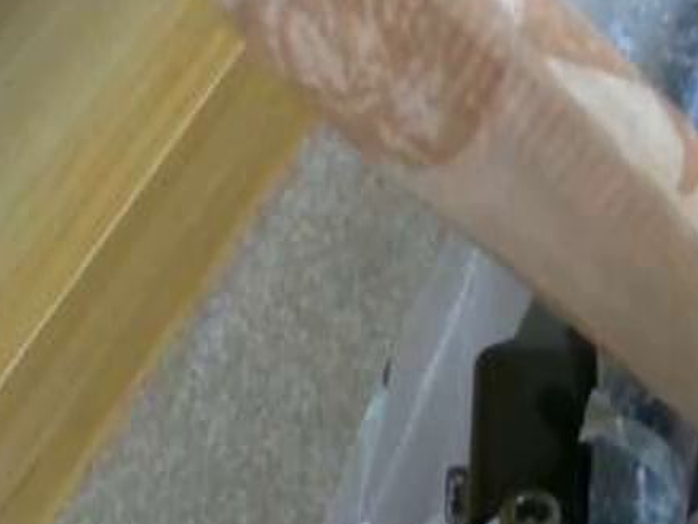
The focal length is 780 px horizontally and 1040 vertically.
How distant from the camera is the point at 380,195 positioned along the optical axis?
21.67 inches

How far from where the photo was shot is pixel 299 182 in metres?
0.57

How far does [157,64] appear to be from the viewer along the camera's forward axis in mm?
508

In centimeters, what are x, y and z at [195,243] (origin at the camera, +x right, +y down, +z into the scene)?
(-9.4, -0.8, 52.7)

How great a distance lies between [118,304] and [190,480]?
0.294 ft

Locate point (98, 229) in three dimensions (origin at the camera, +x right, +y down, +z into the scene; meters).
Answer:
(-0.135, -0.012, 0.469)

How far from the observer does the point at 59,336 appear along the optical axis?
0.47 metres

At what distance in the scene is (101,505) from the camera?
0.51 m

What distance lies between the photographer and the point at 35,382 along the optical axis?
462mm

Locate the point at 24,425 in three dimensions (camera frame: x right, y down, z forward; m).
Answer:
(-0.174, 0.069, 0.467)

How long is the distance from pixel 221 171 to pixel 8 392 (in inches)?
6.08

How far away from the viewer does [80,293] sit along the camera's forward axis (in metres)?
0.47

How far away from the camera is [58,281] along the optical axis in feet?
1.51

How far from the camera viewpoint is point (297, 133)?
0.57 m
